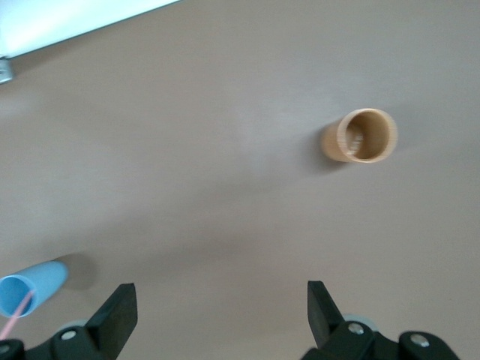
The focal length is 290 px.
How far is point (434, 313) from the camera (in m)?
0.581
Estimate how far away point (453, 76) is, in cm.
53.5
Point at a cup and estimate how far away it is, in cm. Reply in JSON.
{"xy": [34, 287], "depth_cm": 50.2}
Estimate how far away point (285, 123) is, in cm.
56.2
